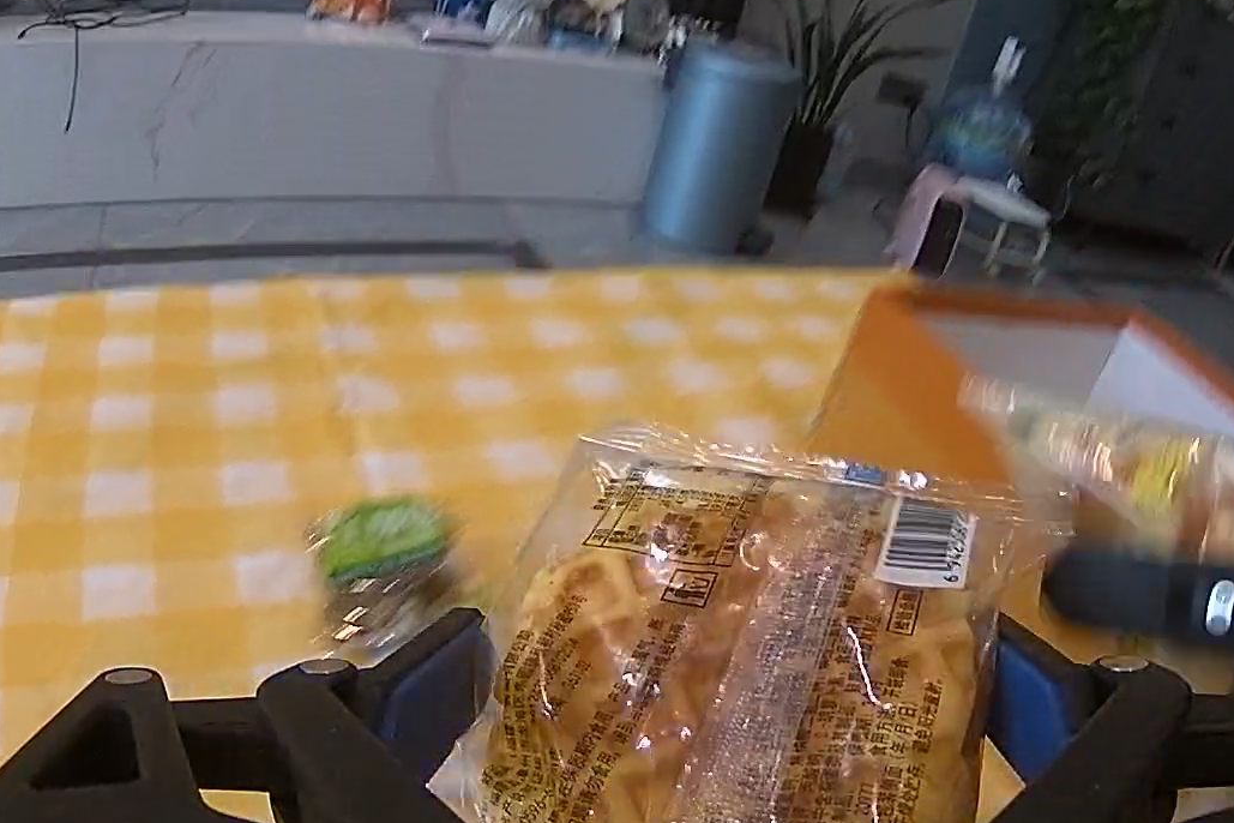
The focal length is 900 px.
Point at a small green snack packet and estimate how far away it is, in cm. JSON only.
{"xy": [379, 554], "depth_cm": 29.0}
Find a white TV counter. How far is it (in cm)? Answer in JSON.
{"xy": [246, 113], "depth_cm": 139.8}
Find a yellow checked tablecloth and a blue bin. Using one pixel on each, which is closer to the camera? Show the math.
Yellow checked tablecloth: pixel (67, 448), depth ≈ 31.7 cm
Blue bin: pixel (714, 148), depth ≈ 172.9 cm
Compare the depths: 31.7 < 172.9
Closer to the camera: yellow checked tablecloth
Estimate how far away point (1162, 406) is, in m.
0.49
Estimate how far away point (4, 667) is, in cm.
22.3
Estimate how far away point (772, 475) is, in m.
0.16
